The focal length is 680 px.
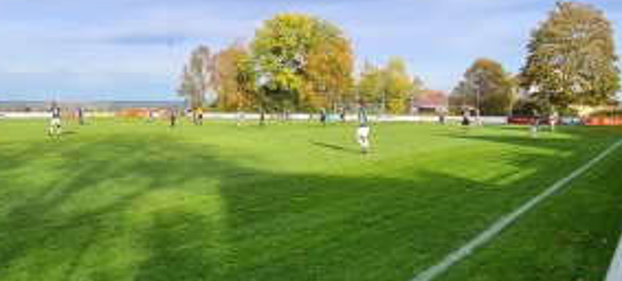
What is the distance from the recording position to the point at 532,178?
1667 cm

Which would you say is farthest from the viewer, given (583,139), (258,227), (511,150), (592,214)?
(583,139)

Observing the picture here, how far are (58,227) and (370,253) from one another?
4.42 meters

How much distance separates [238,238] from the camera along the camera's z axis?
868 cm

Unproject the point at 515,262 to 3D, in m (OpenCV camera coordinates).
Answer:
(2.21, 1.36, 7.80)

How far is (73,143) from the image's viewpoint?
2734cm

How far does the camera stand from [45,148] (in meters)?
24.4

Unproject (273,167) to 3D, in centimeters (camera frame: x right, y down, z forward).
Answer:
(-104, 75, 1819)

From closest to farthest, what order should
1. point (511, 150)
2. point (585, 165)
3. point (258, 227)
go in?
point (258, 227), point (585, 165), point (511, 150)

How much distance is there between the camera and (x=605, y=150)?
2906 cm

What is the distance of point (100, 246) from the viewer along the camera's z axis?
7989 millimetres

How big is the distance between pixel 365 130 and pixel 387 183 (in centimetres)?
897

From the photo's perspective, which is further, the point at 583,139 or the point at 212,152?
the point at 583,139

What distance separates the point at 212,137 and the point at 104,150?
445 inches

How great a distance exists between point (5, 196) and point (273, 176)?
249 inches

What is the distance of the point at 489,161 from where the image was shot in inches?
856

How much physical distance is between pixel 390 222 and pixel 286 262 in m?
2.91

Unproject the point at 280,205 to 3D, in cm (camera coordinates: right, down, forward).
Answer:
(-55, 111, 1155)

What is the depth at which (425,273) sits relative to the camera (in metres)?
7.04

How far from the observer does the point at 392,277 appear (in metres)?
6.77

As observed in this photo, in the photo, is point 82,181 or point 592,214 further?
point 82,181

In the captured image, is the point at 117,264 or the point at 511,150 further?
the point at 511,150

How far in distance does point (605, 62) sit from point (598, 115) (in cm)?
630
